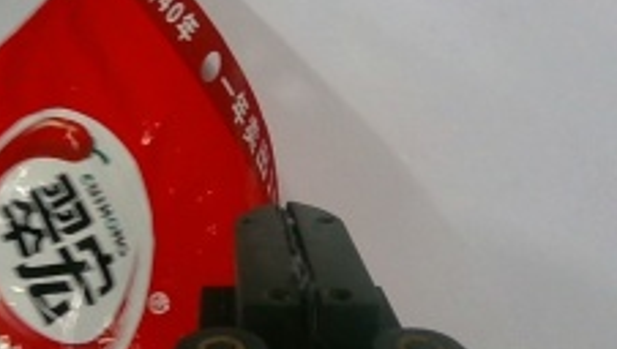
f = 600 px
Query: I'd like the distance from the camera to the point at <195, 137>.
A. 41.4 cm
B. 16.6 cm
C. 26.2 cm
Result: B
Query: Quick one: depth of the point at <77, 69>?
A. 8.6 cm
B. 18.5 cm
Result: B
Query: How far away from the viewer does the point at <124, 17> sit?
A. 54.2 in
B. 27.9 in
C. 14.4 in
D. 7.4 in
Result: D
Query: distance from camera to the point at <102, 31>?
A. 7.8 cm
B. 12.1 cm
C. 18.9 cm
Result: C
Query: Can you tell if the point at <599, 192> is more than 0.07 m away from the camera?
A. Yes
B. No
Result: A
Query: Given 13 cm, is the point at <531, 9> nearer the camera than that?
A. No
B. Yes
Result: A
